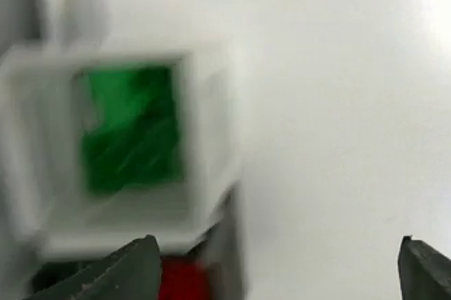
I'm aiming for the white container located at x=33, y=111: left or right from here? Left for the white container located at x=33, y=111.
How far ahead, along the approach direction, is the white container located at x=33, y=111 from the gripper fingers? Close to 96mm.
